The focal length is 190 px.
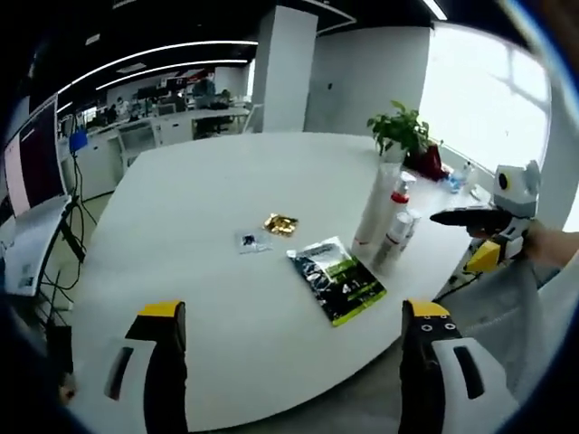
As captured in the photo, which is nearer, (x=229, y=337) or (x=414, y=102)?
(x=229, y=337)

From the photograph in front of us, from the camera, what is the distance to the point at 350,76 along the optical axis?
2.415 m

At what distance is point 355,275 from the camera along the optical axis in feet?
1.031

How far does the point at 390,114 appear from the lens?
2.156 m

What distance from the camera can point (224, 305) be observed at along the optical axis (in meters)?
0.250

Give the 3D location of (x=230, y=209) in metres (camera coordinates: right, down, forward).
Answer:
(-0.152, -0.018, 0.443)

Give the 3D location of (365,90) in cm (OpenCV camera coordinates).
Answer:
(110.2, -192.0, 231.1)

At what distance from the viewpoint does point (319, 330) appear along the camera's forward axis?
0.233 m

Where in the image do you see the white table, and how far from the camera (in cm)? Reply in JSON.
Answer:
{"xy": [199, 190], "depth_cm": 50.1}

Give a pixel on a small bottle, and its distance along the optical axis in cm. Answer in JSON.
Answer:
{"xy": [390, 242], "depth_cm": 28.1}

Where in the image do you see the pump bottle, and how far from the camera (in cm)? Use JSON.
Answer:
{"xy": [399, 193], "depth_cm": 30.5}

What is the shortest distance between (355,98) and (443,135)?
1515 millimetres

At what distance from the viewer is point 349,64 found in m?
2.331

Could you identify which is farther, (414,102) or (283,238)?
(414,102)

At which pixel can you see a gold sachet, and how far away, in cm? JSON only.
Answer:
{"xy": [281, 223], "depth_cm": 41.7}

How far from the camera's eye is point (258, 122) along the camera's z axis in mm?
2667

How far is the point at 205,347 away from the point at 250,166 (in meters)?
0.586

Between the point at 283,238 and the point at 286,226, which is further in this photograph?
the point at 286,226

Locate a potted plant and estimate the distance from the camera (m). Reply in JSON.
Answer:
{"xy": [401, 131], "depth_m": 0.796}

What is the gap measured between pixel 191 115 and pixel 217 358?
277.5 cm

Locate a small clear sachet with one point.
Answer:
(251,240)

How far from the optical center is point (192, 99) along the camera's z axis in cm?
284.3

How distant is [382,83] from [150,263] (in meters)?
3.089
